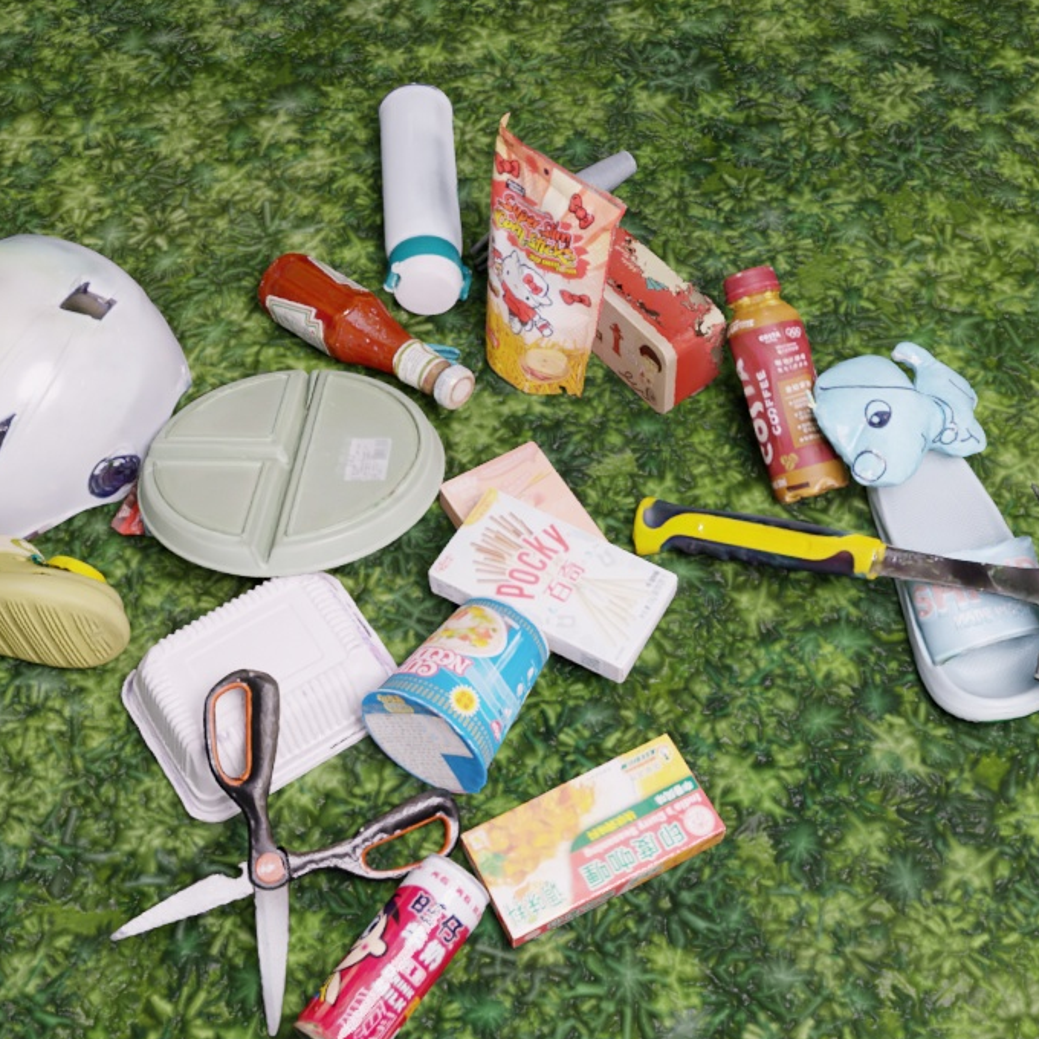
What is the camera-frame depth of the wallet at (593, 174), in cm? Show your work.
Edge pixels: (471, 245), (637, 163)
True span parallel to the image plane ≈ 15.6 cm
Apparent span = √((637 - 471)² + (245 - 163)²) = 185 px
Focal length ≈ 1400 px
Distance = focal length × true span / apparent span = 1400 × 15.6 / 185 = 118.1 cm
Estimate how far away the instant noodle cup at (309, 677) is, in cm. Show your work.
Edge pixels: (153, 753), (370, 626)
True span parallel to the image plane ≈ 17.3 cm
Apparent span = √((370 - 153)² + (753 - 626)²) = 251 px
Distance = focal length × true span / apparent span = 1400 × 17.3 / 251 = 96.5 cm
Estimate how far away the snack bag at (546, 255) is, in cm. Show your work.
Edge pixels: (504, 115), (578, 394)
True span parallel to the image plane ≈ 21.9 cm
Apparent span = √((578 - 504)² + (394 - 115)²) = 289 px
Distance = focal length × true span / apparent span = 1400 × 21.9 / 289 = 106.1 cm
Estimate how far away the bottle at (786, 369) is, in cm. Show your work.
Edge pixels: (748, 268), (816, 496)
True span parallel to the image plane ≈ 17.8 cm
Apparent span = √((816 - 748)² + (496 - 268)²) = 238 px
Distance = focal length × true span / apparent span = 1400 × 17.8 / 238 = 104.7 cm
